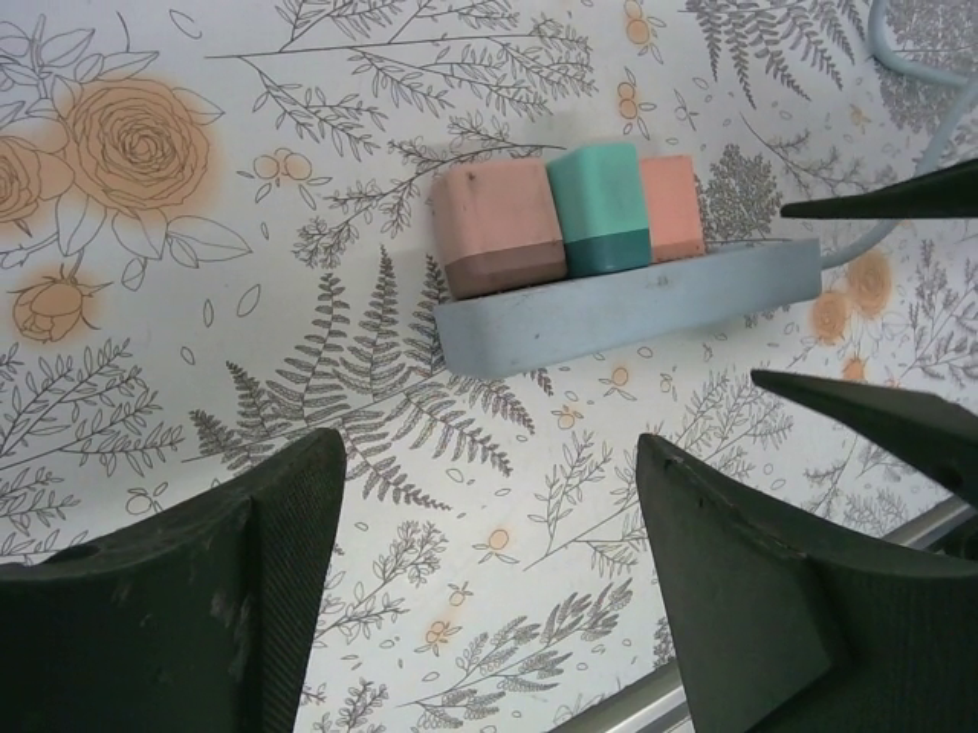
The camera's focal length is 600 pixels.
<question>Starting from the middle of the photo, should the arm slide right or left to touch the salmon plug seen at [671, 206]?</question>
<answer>Right.</answer>
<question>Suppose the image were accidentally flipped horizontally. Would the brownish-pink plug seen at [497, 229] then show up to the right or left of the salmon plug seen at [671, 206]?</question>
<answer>Right.</answer>
